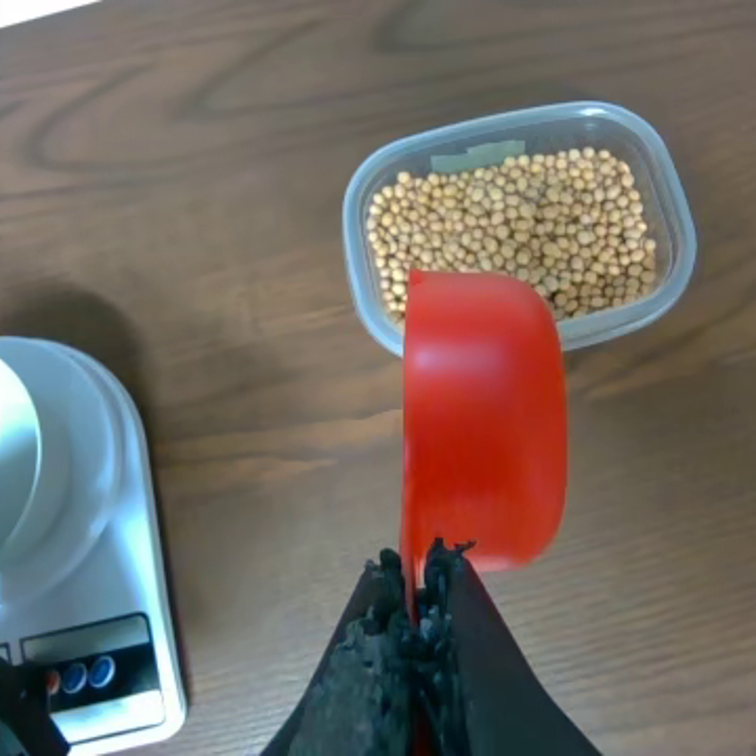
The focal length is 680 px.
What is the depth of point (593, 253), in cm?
33.8
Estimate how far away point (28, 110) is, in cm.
44.6
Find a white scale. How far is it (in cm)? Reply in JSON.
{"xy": [66, 612], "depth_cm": 34.2}
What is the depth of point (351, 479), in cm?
36.8
